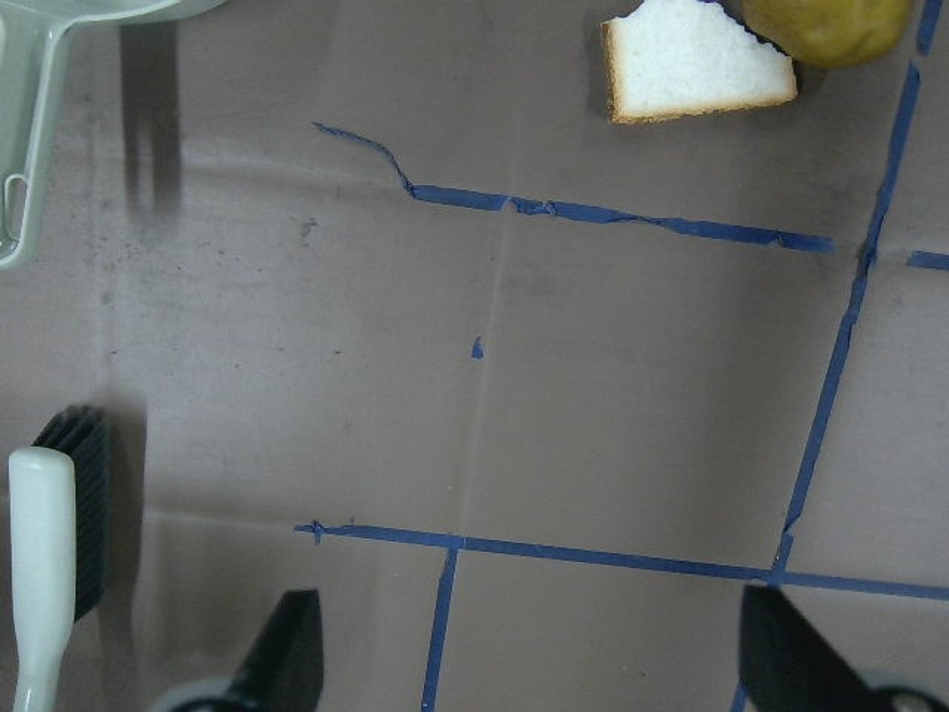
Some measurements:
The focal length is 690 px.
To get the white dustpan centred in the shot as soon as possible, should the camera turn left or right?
Left
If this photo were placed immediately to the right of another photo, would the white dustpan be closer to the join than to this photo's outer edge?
Yes
